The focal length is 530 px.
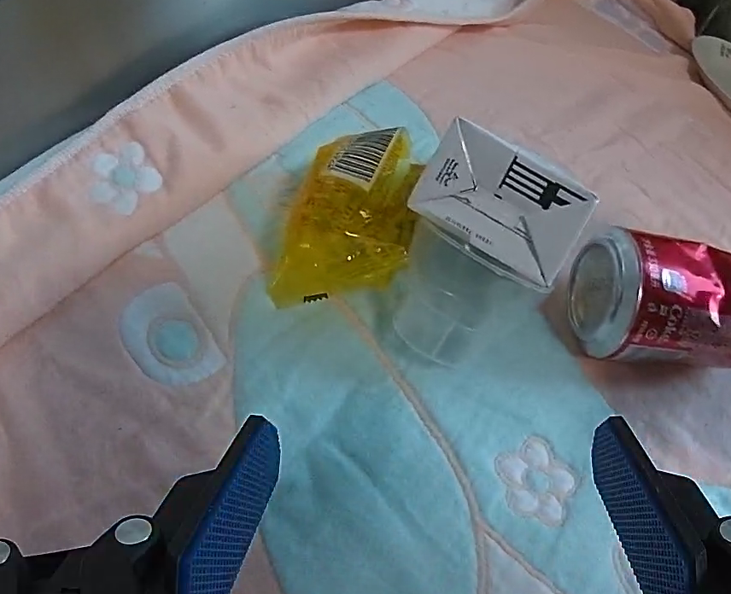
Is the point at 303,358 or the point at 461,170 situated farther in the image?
the point at 303,358

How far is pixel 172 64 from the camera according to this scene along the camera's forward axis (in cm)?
28.2

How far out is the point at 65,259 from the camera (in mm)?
220

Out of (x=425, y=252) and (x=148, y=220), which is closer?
(x=425, y=252)

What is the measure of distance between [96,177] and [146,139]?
34 mm

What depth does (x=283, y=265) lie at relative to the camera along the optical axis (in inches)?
8.76

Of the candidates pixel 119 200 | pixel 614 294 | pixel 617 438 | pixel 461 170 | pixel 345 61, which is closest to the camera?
pixel 617 438

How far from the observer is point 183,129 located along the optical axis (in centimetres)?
26.5

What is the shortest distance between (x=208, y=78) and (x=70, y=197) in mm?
106

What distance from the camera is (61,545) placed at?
6.55 inches

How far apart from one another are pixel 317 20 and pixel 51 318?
0.240 m

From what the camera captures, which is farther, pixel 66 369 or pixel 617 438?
pixel 66 369

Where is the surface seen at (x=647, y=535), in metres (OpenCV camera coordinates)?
(0.049, 0.043, 0.077)

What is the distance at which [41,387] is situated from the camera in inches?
7.81

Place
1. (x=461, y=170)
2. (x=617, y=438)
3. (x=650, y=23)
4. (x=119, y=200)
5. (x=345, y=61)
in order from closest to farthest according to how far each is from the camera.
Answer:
(x=617, y=438), (x=461, y=170), (x=119, y=200), (x=345, y=61), (x=650, y=23)

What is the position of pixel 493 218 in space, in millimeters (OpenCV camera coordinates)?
(48, -30, 193)

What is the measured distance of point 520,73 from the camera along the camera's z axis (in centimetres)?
39.0

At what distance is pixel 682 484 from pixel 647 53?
558 millimetres

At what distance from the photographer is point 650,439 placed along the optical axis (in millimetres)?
233

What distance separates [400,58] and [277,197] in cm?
16.1

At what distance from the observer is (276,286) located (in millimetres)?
237

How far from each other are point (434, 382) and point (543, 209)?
9.3 centimetres

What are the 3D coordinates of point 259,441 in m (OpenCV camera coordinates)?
(-0.024, 0.031, 0.111)
